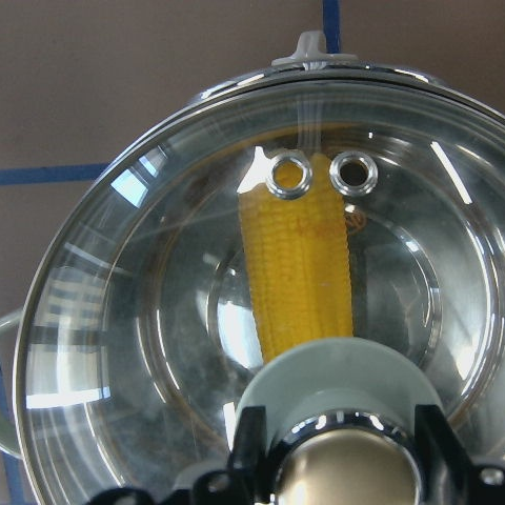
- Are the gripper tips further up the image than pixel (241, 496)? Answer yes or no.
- yes
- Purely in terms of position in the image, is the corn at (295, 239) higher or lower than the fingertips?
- higher
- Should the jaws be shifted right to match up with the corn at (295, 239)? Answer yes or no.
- no
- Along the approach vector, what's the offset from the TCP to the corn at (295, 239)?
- about 2.5 inches
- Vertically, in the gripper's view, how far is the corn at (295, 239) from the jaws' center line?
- 2.3 inches up
